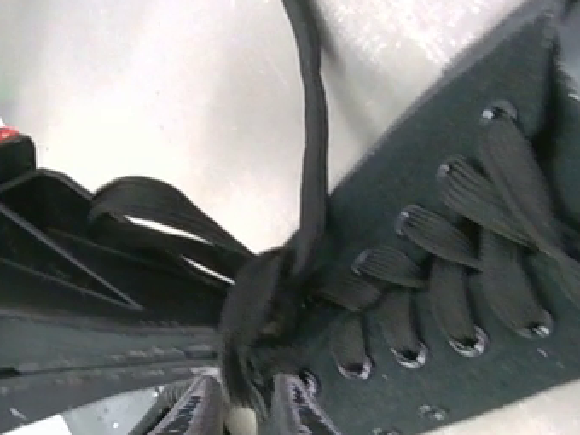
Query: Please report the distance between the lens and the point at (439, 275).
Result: The depth of the point at (439, 275) is 15.8 centimeters.
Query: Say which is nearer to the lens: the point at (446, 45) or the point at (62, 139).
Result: In the comparison between the point at (446, 45) and the point at (62, 139), the closer to the camera is the point at (446, 45).
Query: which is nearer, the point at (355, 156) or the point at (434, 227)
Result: Looking at the point at (355, 156) and the point at (434, 227), the camera sits closer to the point at (434, 227).
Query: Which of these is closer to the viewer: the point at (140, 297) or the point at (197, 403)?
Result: Comparing the point at (140, 297) with the point at (197, 403), the nearer to the camera is the point at (197, 403).
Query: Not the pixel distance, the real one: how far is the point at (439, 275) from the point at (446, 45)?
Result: Measured point to point, the point at (439, 275) and the point at (446, 45) are 8.1 centimeters apart.
